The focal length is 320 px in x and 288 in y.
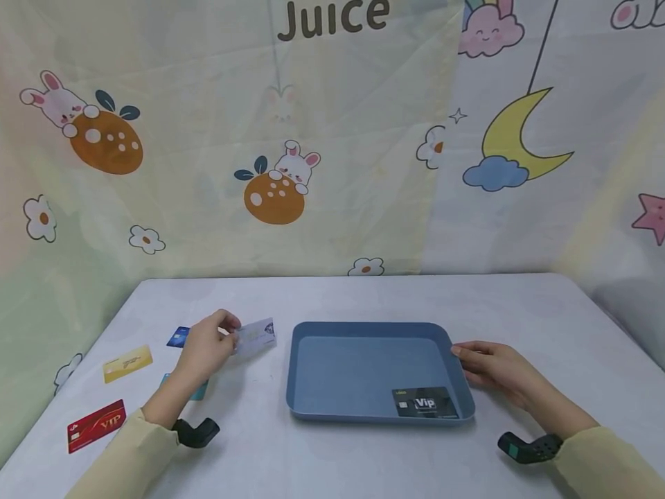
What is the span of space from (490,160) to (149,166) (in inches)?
25.78

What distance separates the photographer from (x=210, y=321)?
0.489m

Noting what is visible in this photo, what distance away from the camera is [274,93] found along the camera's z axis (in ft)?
1.798

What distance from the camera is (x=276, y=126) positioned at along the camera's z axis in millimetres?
582

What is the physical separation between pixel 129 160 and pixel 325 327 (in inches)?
20.42

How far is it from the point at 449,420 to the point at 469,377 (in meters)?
0.078

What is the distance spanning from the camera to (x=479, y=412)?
1.652 ft

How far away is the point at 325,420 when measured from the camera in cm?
49.5

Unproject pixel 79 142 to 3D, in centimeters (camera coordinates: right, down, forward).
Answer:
(-47.2, -22.4, 55.0)

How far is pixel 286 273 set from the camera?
2.604ft

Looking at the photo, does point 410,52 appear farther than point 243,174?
No

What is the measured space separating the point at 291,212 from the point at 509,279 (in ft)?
1.659

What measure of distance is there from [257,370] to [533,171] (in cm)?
64.5

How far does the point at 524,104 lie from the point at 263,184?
0.477 metres

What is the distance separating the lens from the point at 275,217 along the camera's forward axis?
2.292 ft

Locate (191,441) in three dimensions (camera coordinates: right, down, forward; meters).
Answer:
(-0.185, 0.282, 0.406)

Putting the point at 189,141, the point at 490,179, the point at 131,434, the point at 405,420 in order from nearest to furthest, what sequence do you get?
the point at 131,434 → the point at 405,420 → the point at 189,141 → the point at 490,179

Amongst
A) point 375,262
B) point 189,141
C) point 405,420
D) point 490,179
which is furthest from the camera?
point 375,262

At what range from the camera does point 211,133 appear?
22.97 inches

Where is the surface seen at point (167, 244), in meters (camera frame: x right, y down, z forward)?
(-0.387, -0.014, 0.718)

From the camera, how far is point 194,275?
78.2 centimetres

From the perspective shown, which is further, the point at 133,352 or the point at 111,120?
the point at 133,352

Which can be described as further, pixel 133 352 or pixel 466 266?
pixel 466 266
